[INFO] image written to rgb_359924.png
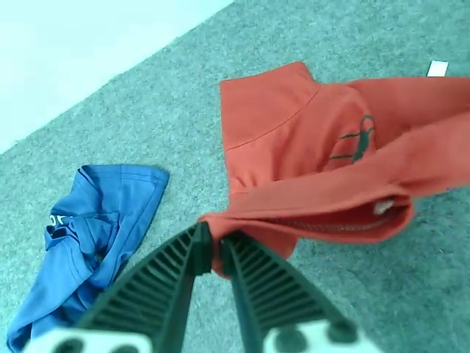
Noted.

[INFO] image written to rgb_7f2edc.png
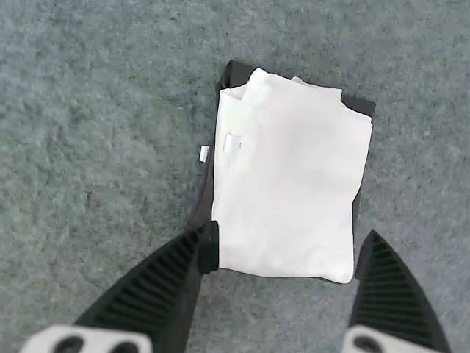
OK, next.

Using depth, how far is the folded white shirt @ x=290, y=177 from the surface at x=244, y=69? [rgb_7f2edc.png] 10.7 cm
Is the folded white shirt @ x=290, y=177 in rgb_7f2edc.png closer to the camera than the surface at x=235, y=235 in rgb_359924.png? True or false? false
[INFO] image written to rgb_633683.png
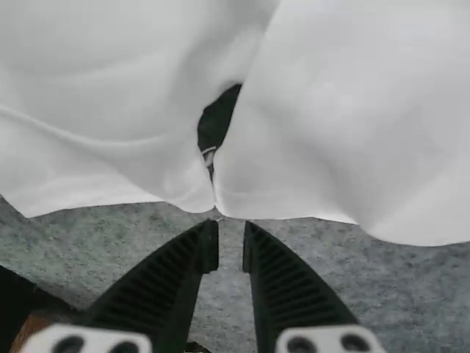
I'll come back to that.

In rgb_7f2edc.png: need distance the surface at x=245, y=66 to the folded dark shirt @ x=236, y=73 1.4 cm
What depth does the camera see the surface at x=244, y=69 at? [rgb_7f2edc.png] 29.6 cm
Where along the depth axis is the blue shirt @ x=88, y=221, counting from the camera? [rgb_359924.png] 37.5 cm
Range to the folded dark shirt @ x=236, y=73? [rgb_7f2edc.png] 29.0 cm
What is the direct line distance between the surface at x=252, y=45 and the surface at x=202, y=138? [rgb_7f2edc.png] 10.1 cm
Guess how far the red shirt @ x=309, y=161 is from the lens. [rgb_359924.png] 33.7 cm
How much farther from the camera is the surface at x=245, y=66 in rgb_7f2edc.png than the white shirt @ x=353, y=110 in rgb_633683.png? 18.8 cm
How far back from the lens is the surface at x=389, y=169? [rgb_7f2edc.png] 34.7 cm
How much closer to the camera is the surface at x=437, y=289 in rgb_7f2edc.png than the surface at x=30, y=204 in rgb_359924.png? 9.4 cm
